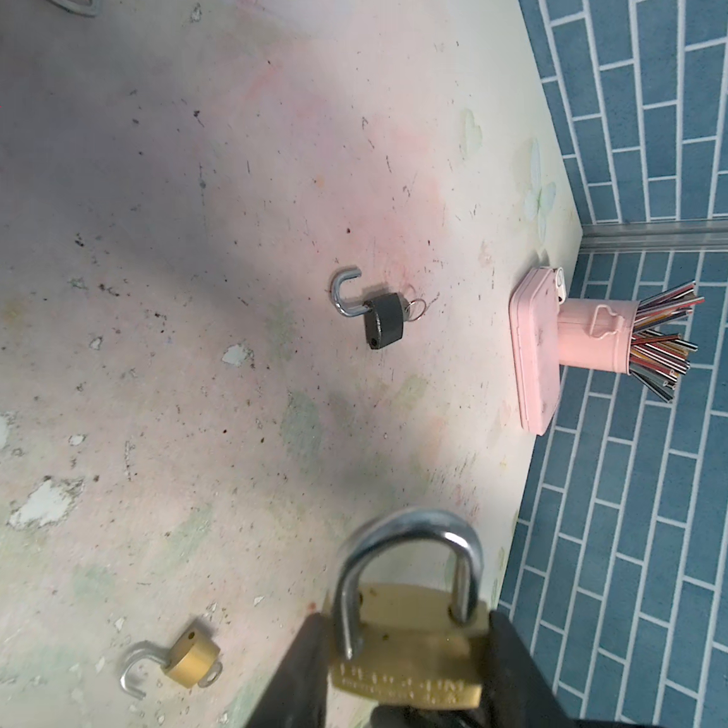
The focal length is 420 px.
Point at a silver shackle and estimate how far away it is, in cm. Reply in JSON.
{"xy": [387, 538], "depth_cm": 8.2}
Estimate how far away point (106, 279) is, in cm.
16.7
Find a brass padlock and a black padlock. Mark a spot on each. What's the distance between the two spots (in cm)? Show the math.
Brass padlock: pixel (412, 636), depth ≈ 8.7 cm
Black padlock: pixel (387, 309), depth ≈ 29.5 cm
Difference in the image plane ≈ 9.7 cm
Depth difference = 29.5 − 8.7 = 20.8 cm
Straight-line distance = √(difference in the image plane² + depth difference²) = √(9.7² + 20.8²) = 23.0 cm
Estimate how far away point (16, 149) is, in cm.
14.2
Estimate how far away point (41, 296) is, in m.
0.152
